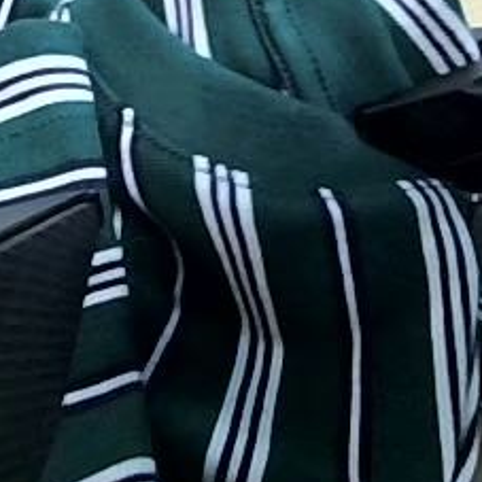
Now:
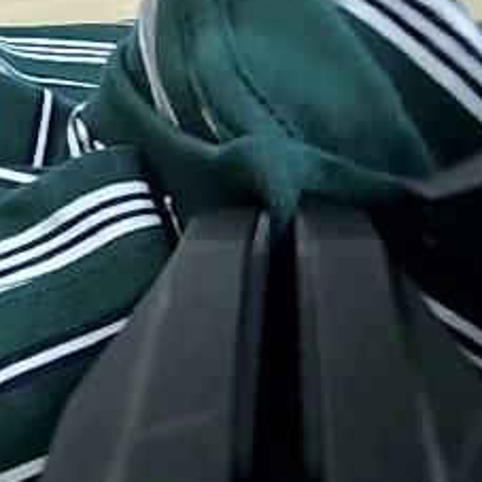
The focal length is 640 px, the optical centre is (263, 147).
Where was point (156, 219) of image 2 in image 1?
[88, 95]
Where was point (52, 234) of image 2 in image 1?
out of view
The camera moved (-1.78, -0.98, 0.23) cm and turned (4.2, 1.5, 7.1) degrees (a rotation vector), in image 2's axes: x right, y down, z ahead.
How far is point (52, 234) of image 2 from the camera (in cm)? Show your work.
Same point in image 1: out of view, so can't triangulate
Estimated depth ≈ 11.8 cm
